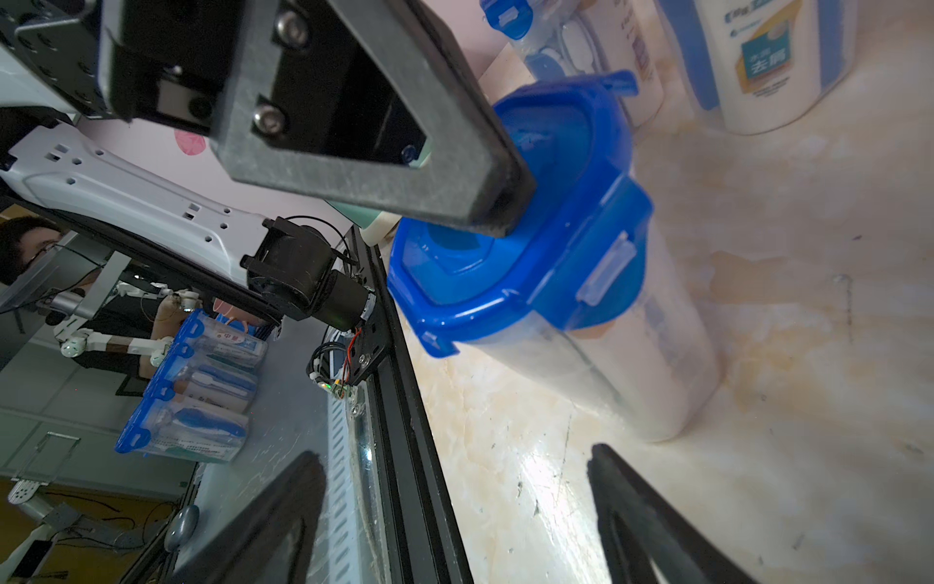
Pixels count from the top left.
Lining my fingers up with the blue lid seen at (x=501, y=21) takes a sideways move of 28 millimetres to the right.
The forward distance from the fingertips along the gripper's axis to the blue lid seen at (x=501, y=21) is 201 millimetres.
In the end effector frame, the vertical misalignment between the approach axis and the blue lid seen at (x=501, y=21) is 134 millimetres up.
